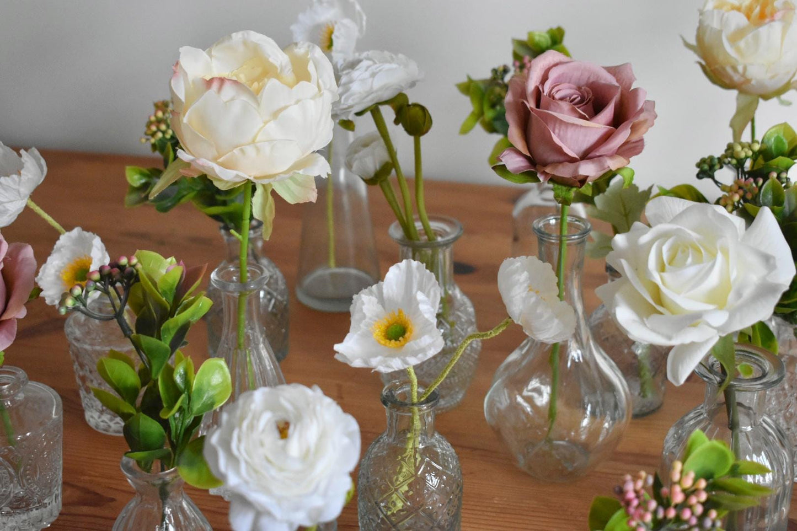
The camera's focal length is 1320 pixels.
The green stem near [397, 170] has a depth from the camera of 82.0 cm.
The clear glass bud vase near [561, 387] lies at roughly 75.8 cm from the camera.
As the crow flies, the dusty pink rose near [574, 119] to the green stem near [397, 170] is 19.6 cm.
The range from the camera to point [181, 311] is 64.2 cm.
The Euclidean distance from point [589, 107] to the ivory rose bloom near [696, 277] measures 12.9 cm.
Of the ivory rose bloom near [696, 277] and point [589, 107], the one in front from the camera's view is the ivory rose bloom near [696, 277].
The distance of point [193, 119] from the clear glass bud vase near [561, 387] is about 27.2 cm.
The range from the camera to the dusty pink rose near [574, 119] is 64.4 cm.
